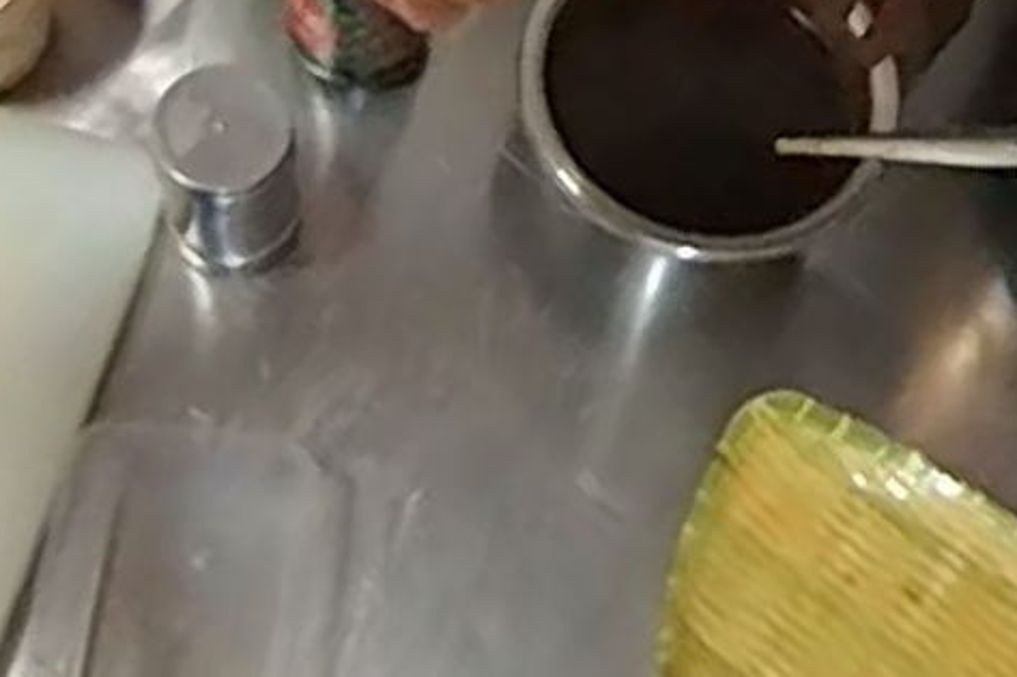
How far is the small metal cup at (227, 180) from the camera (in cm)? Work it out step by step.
Edge pixels: (226, 62), (226, 273)
Physical span ≈ 9.8 cm
Span in pixels = 273 − 62 = 211 px
Focal length ≈ 1610 px
Depth = focal length × physical span / span in pixels = 1610 × 9.8 / 211 = 74.8 cm
